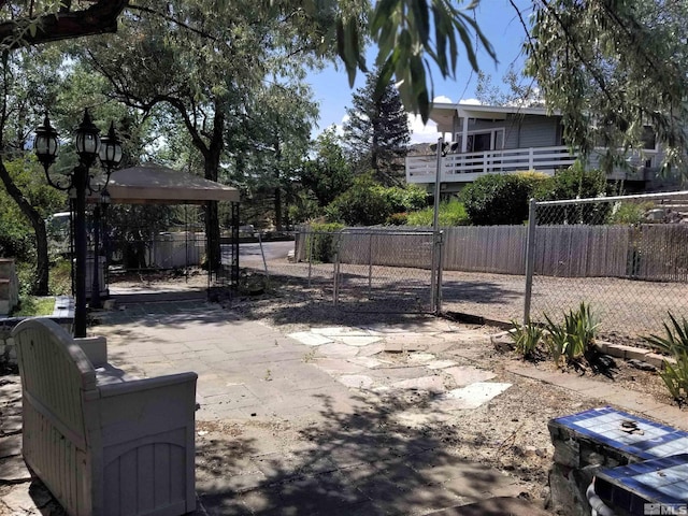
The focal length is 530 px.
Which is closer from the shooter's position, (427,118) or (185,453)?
(427,118)

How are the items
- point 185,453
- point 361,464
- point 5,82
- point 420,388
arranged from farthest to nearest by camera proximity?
point 5,82, point 420,388, point 361,464, point 185,453

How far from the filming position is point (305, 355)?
6.67m

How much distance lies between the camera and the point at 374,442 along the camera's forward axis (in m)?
4.00

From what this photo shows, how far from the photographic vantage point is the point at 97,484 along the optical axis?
99.0 inches

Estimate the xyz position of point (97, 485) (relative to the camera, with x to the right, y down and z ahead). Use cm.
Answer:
(-117, 108, 251)

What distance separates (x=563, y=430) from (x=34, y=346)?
114 inches

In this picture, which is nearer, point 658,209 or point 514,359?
point 514,359

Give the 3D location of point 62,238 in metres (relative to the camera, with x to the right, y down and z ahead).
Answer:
(-9.59, -0.68, 18.05)

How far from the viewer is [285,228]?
1539 inches

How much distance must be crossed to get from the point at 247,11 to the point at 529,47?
10.6 feet

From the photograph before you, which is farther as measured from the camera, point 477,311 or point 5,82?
point 5,82

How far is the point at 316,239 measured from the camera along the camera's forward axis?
2012 cm

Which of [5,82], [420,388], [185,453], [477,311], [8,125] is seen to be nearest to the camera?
[185,453]

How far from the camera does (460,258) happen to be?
17.3m

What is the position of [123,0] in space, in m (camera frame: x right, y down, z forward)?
(-1.62, -1.89, 3.89)

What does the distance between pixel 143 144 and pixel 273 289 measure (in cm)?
930

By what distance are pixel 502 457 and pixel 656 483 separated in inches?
81.0

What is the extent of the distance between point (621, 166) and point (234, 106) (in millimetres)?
11864

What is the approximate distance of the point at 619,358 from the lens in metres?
5.65

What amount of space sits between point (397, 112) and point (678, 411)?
2020 inches

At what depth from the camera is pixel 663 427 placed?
2.62 meters

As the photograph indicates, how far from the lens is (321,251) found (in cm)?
2005
